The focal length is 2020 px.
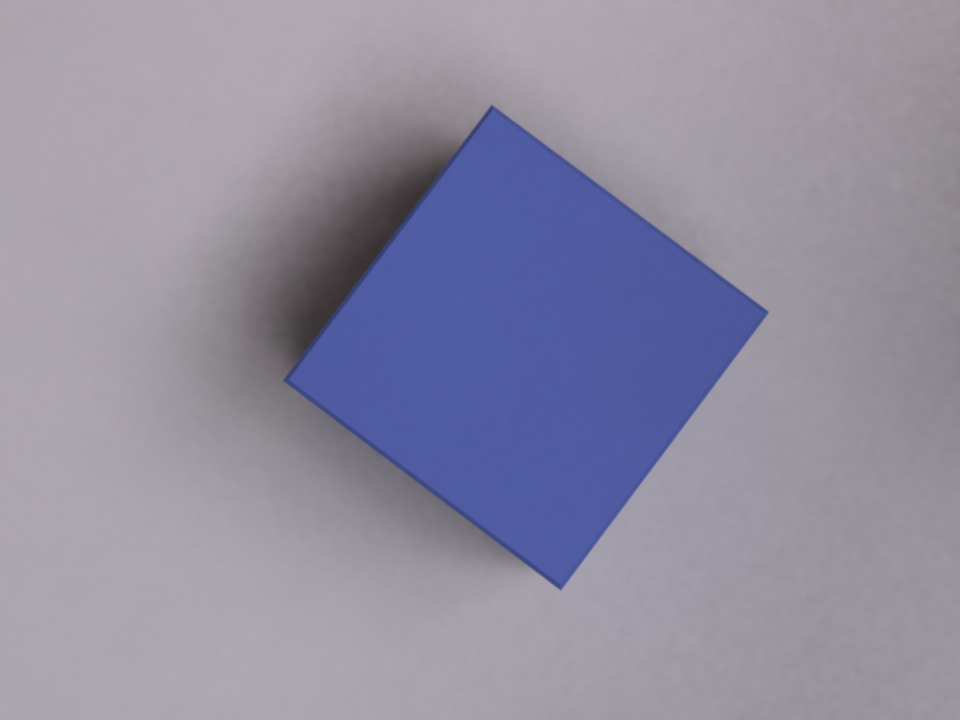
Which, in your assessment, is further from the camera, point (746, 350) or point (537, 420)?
point (746, 350)

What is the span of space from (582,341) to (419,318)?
2.7 centimetres

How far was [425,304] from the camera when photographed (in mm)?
330

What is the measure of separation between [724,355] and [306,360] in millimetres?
68

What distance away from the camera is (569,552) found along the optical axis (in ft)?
1.08

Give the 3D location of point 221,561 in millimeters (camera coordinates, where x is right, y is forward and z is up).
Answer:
(-49, 386, -38)

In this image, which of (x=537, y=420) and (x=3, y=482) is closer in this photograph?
(x=537, y=420)

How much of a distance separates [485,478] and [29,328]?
0.11 meters

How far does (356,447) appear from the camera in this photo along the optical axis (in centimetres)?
38.6

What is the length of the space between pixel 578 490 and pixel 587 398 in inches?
0.59

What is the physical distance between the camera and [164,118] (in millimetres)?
389

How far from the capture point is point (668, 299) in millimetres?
330

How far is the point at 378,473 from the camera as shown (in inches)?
15.20

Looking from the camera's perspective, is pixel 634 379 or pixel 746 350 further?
pixel 746 350

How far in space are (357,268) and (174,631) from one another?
0.255ft

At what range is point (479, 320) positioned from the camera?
330mm

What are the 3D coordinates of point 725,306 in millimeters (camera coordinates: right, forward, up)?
(40, 330, 9)

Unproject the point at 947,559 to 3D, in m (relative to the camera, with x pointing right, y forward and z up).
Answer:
(0.089, 0.385, -0.038)

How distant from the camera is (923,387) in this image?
38.7 cm

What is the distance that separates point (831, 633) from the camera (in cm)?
38.5

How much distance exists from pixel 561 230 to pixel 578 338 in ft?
0.06
